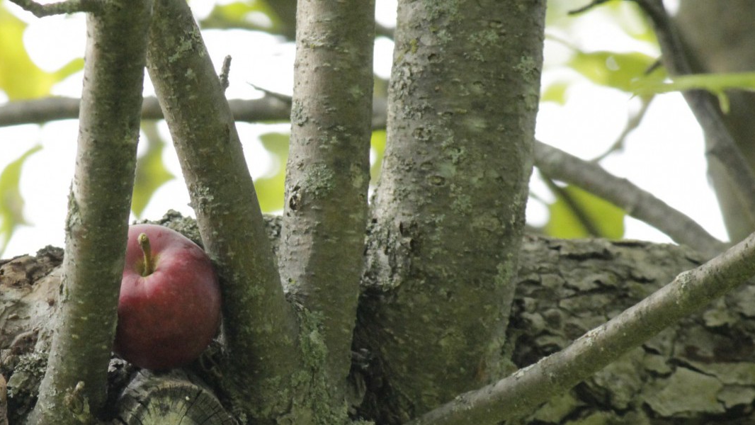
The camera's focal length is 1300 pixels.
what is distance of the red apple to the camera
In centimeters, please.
55.0 centimeters
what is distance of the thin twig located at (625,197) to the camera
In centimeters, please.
78.9 centimeters
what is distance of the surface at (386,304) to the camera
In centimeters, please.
61.3 centimeters
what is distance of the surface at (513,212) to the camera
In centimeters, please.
61.3 centimeters
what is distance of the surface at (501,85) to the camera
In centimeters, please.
61.7 centimeters
